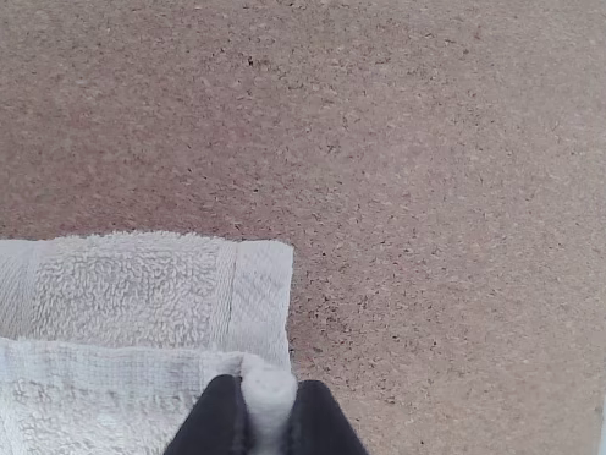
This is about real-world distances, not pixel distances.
Distance, pixel 240,176 to pixel 326,114? A rough figure will do. Tell me briefly.
0.03 m or so.

How far is pixel 326,114 from me, looking through this camera? A rough figure will do. Answer in a sentence.
I'd estimate 0.20 m.

distance camera pixel 240,176
A rough figure will do. Answer in a sentence.
I'd estimate 0.20 m.

Find the distance between pixel 347,338 and the camera. A rough figure will do. Tell me briefly.
0.19 m from the camera.

